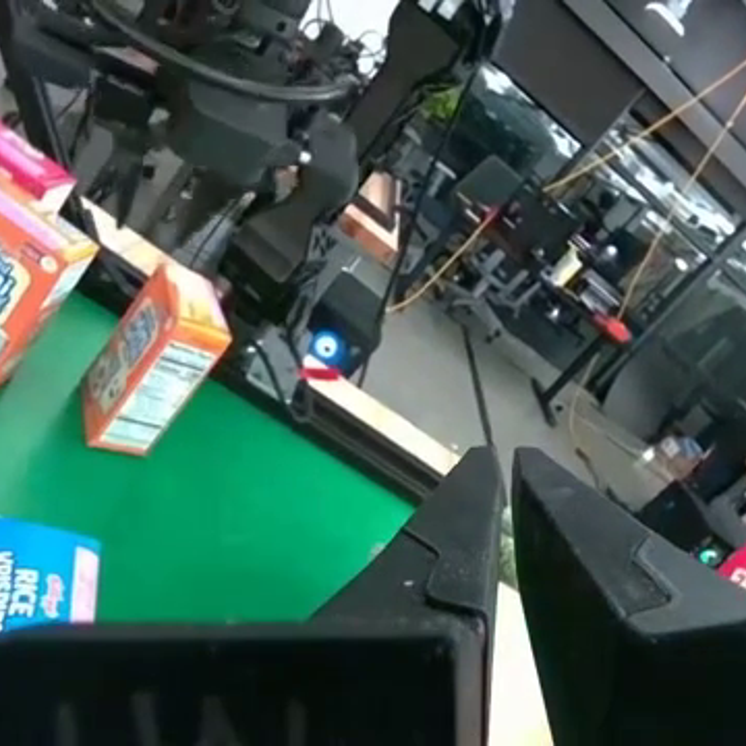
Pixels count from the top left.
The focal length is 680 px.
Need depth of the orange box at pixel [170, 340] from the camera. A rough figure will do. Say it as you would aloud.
Forty-five centimetres

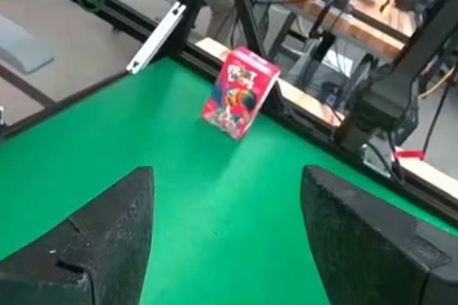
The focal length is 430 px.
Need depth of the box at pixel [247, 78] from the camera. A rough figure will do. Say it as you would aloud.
Sixty-two centimetres

